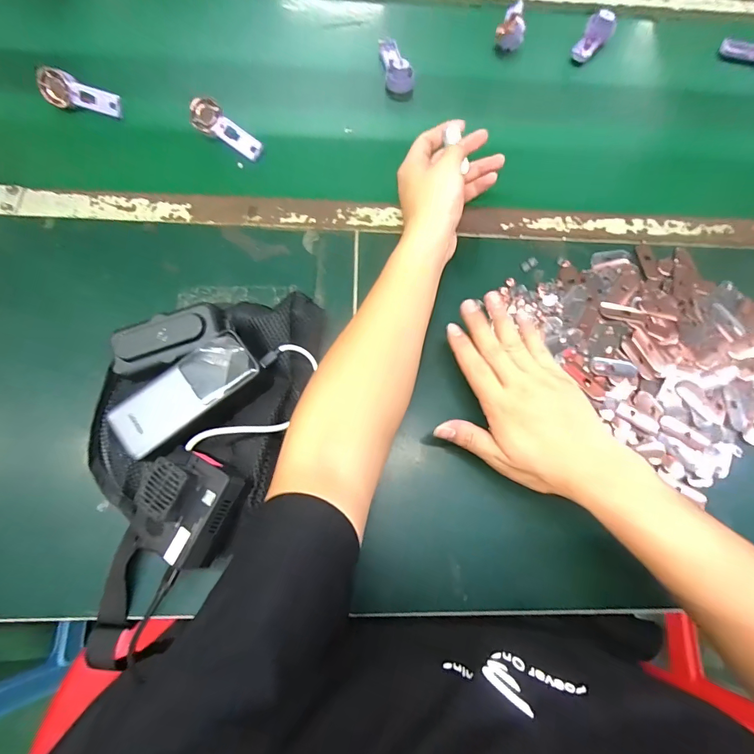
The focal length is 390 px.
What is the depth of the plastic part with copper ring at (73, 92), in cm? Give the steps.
Edge pixels: (35, 78), (121, 117)
Actual size ~ 12.3 cm
Size in the image = sqrt((121 - 35)**2 + (117 - 78)**2) = 94 px
Distance from the camera = focal length * actual size / size in the image = 390 * 12.3 / 94 = 51.0 cm
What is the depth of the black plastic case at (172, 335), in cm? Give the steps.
Edge pixels: (112, 354), (220, 321)
Actual size ~ 10.8 cm
Size in the image = sqrt((220 - 112)**2 + (354 - 321)**2) = 113 px
Distance from the camera = focal length * actual size / size in the image = 390 * 10.8 / 113 = 37.3 cm
